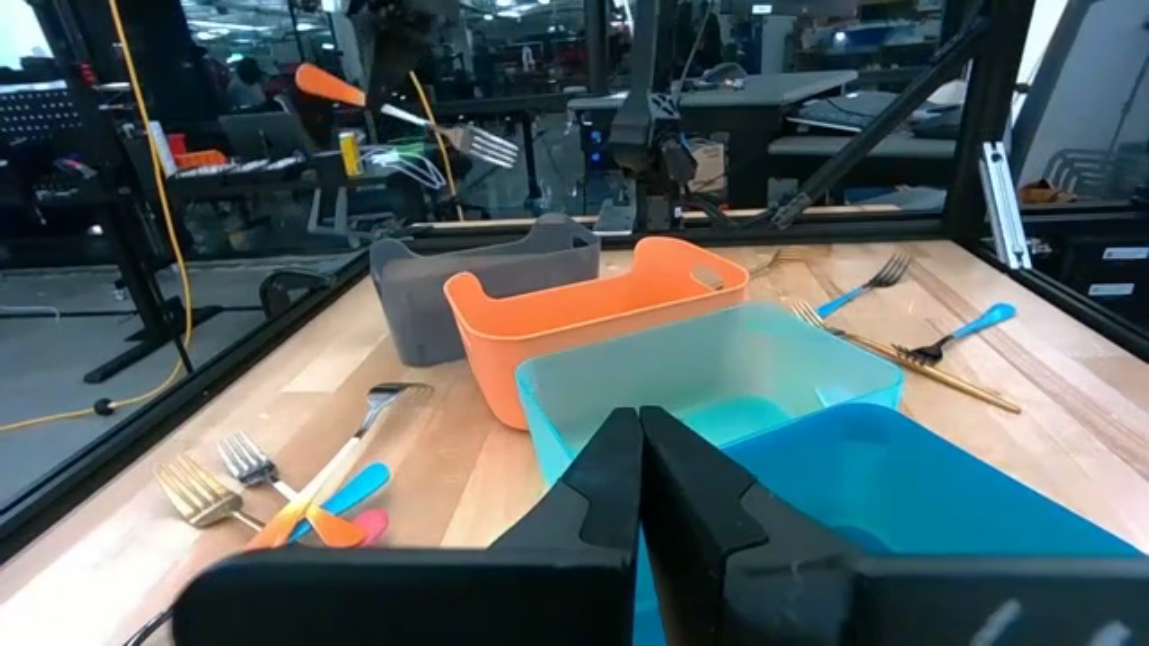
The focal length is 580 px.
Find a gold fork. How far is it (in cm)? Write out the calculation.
Position in the image: (205, 501)
Edge pixels: (190, 523), (220, 483)
Apparent span = √((220 − 190)² + (523 − 483)²) = 50 px
True span ≈ 2.8 cm
Depth = focal length × true span ÷ apparent span = 580 × 2.8 ÷ 50 = 32.5 cm
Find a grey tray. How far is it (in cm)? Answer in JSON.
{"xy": [535, 262], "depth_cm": 48.6}
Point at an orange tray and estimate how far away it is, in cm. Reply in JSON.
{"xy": [684, 280], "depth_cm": 47.0}
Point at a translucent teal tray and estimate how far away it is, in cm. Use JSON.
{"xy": [740, 368], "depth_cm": 40.7}
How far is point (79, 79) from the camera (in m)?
1.84
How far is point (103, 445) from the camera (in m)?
0.39
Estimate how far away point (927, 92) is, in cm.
64.6
